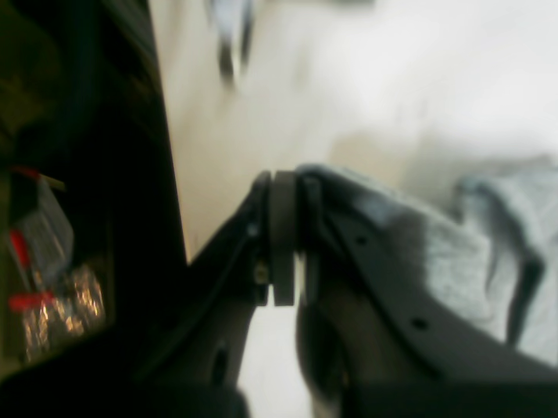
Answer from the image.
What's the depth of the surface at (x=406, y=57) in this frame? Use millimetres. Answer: The surface at (x=406, y=57) is at a depth of 214 millimetres.
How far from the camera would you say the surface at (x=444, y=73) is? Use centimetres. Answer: The camera is separated from the surface at (x=444, y=73) by 20.6 centimetres.
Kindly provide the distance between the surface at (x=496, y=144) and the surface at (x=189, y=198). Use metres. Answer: The distance from the surface at (x=496, y=144) to the surface at (x=189, y=198) is 0.207 metres.
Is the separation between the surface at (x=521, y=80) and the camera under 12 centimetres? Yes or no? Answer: no
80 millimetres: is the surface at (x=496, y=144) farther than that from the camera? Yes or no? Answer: yes
